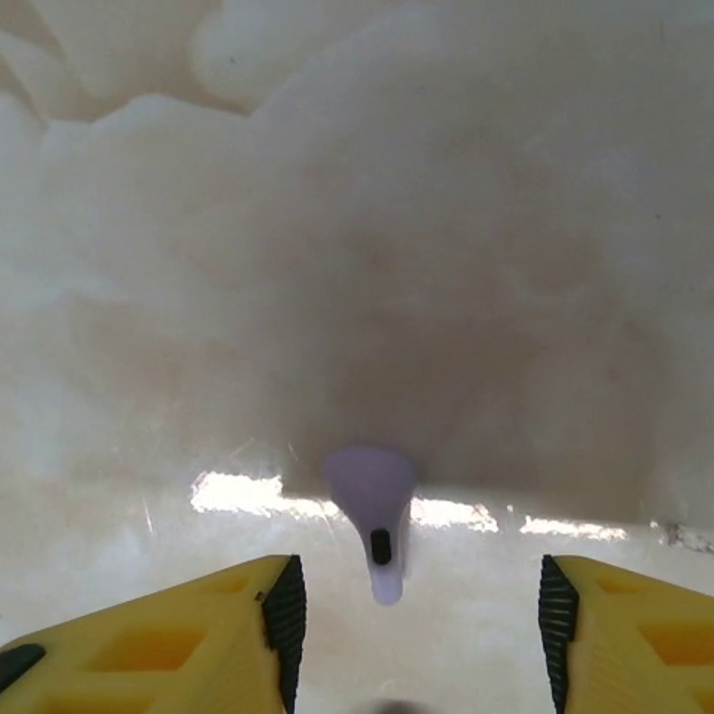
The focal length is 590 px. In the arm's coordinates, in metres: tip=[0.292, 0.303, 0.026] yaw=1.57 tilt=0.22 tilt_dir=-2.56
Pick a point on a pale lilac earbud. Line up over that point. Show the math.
Pale lilac earbud: pixel (374, 518)
Where the gripper would land: (433, 528)
Offset right in the picture ≈ -0.011 m
Offset up in the picture ≈ 0.003 m
Picture right, in the arm's axes = (cos(yaw), sin(yaw)) = (cos(1.57), sin(1.57)) = (0.001, 1.000)
Picture up, in the arm's axes = (-sin(yaw), cos(yaw)) = (-1.000, 0.001)
Move = offset right × picture right + offset up × picture up = -0.011 × (0.001, 1.000) + 0.003 × (-1.000, 0.001) = (-0.003, -0.011) m
Target = tip + move = (0.292, 0.303) + (-0.003, -0.011) = (0.289, 0.292) m
Distance to move = √((-0.003)² + (-0.011)²) = 0.011 m
Lined up already (within 0.02 m)? 0.011 < 0.02, so yes
